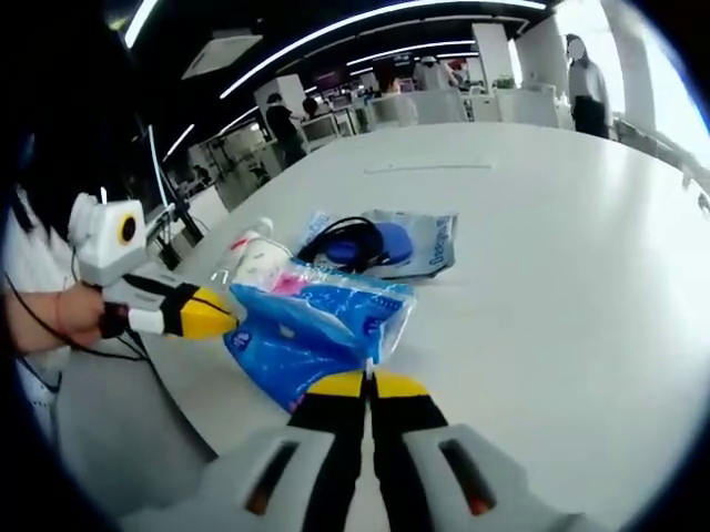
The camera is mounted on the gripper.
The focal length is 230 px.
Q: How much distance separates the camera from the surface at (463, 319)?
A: 186 millimetres
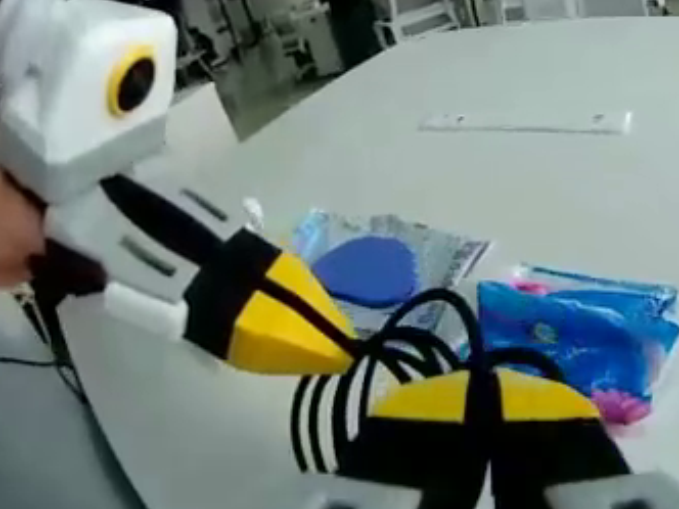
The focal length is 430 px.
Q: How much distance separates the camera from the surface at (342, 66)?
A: 3970 millimetres
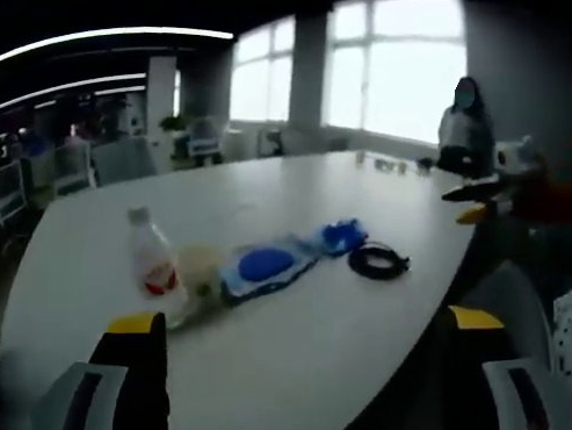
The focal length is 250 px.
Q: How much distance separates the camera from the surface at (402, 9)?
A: 1744 millimetres
